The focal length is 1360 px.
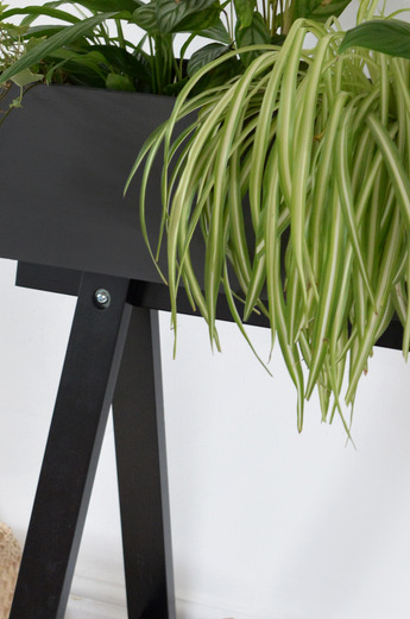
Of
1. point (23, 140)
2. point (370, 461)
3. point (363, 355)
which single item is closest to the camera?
point (363, 355)

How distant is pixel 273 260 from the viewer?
3.82 ft

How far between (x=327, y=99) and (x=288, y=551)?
80cm

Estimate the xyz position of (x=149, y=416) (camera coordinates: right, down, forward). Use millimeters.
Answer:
(-68, 131, 1687)

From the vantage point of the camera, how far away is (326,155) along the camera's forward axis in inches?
44.0

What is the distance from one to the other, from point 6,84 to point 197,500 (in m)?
0.72

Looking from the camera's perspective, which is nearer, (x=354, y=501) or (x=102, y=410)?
(x=102, y=410)

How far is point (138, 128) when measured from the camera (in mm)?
1323

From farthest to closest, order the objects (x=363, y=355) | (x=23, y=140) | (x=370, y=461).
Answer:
1. (x=370, y=461)
2. (x=23, y=140)
3. (x=363, y=355)

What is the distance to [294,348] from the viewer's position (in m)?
1.20

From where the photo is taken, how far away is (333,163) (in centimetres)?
112

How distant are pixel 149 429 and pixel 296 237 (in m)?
0.62

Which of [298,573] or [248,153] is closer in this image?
[248,153]

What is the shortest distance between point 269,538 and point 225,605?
0.41ft

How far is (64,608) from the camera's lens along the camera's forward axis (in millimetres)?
1539

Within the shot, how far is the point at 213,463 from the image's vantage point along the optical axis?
1.83 metres

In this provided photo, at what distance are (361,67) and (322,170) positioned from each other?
179 millimetres

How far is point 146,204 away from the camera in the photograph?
1.34 metres

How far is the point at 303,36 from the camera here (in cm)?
116

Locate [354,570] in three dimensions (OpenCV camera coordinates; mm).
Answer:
(191, 333, 1758)

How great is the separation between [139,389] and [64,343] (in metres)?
0.26

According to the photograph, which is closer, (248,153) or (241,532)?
(248,153)

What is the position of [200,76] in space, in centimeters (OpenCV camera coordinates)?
(0, -21, 122)
